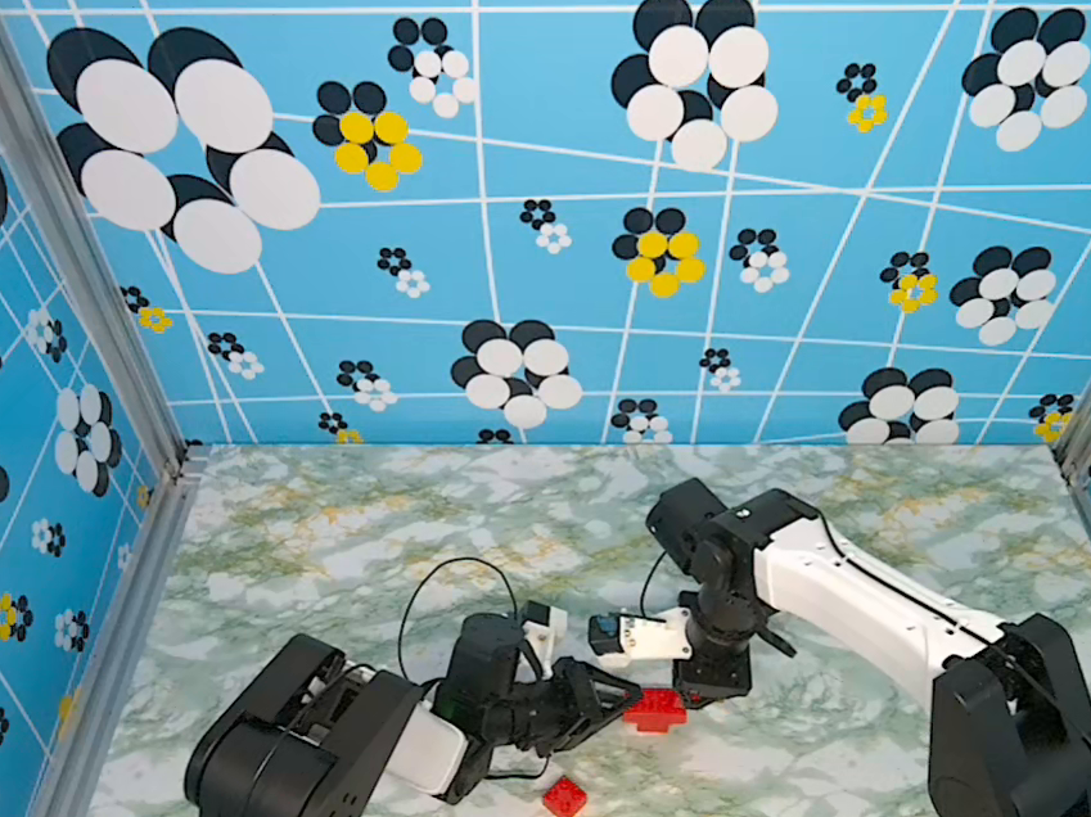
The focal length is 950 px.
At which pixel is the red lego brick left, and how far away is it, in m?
(567, 799), 0.912 m
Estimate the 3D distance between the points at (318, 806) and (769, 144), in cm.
77.2
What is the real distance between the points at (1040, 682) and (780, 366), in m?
0.70
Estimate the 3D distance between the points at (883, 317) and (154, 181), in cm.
81.8
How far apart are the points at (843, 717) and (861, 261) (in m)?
0.50
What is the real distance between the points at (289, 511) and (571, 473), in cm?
35.5
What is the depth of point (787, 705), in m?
1.00
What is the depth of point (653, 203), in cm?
100.3
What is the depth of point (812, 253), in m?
1.05
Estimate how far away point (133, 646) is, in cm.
106.6
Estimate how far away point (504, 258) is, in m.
1.06
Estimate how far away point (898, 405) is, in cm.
122.2
